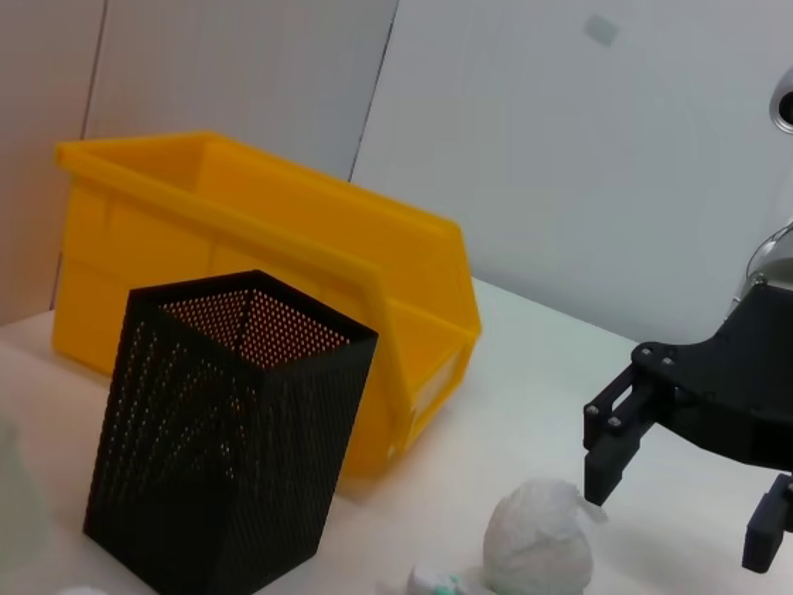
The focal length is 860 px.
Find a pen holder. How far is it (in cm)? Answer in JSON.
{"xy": [228, 447], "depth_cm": 30.8}
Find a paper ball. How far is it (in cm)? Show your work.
Location: (537, 539)
Opposite edges: (486, 527), (591, 550)
Size in the image = √((591 - 486)² + (550 - 527)²) = 107 px
True size ≈ 4.7 cm
Distance = focal length × true size / size in the image = 860 × 4.7 / 107 = 37.8 cm
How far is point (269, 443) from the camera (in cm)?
31.7
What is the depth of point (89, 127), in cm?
50.5
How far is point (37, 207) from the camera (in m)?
0.488
